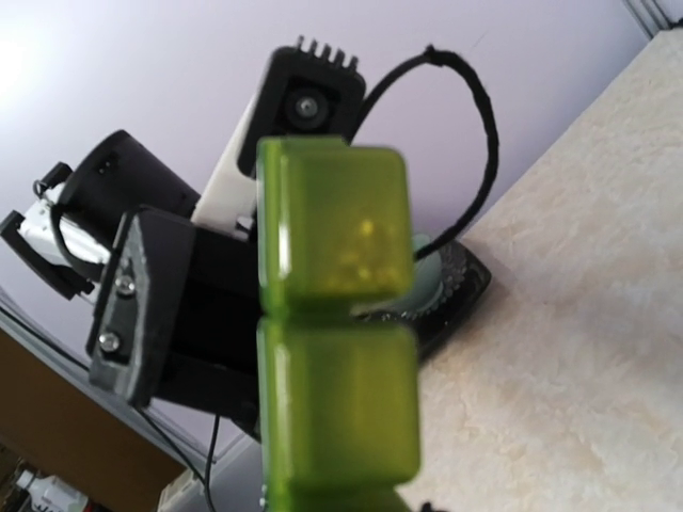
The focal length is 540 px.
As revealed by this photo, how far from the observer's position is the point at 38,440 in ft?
4.80

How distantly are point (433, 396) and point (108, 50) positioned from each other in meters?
0.60

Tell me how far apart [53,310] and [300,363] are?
82.1cm

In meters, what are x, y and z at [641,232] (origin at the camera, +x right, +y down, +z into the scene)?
(0.298, -0.024, 0.489)

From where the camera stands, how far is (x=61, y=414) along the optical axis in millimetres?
1466

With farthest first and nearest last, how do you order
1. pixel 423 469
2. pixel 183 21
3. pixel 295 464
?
pixel 183 21
pixel 423 469
pixel 295 464

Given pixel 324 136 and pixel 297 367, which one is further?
pixel 324 136

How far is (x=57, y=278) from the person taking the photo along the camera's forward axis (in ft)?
1.60

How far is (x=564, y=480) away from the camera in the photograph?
0.37 meters

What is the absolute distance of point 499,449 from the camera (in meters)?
0.44

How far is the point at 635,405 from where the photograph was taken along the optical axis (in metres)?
0.37

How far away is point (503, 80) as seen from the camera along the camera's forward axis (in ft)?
2.52

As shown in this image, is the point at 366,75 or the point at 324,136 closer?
the point at 324,136

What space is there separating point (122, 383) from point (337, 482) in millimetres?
102

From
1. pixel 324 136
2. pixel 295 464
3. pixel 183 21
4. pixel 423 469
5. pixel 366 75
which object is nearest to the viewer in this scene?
pixel 295 464

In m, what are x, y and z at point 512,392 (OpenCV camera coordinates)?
(0.163, 0.125, 0.483)

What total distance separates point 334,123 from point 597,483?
1.055ft

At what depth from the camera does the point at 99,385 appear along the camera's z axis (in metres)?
0.17

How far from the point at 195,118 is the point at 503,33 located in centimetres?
46.1

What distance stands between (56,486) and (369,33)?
0.91 meters

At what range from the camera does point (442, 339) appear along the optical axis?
627 millimetres

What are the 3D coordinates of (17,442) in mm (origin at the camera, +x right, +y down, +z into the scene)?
(-957, 558, 1449)

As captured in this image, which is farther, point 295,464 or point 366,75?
point 366,75
